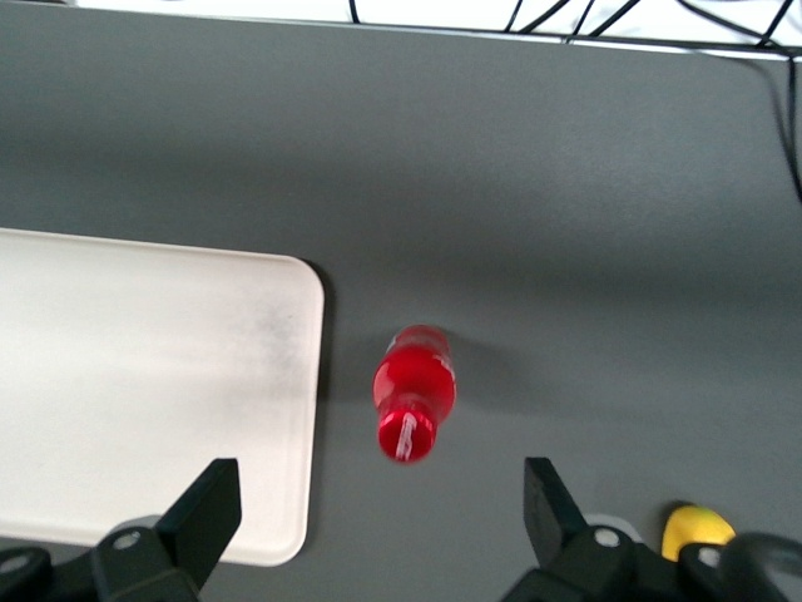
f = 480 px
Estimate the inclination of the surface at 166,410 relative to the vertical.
about 90 degrees
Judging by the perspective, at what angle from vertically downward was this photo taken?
about 6 degrees
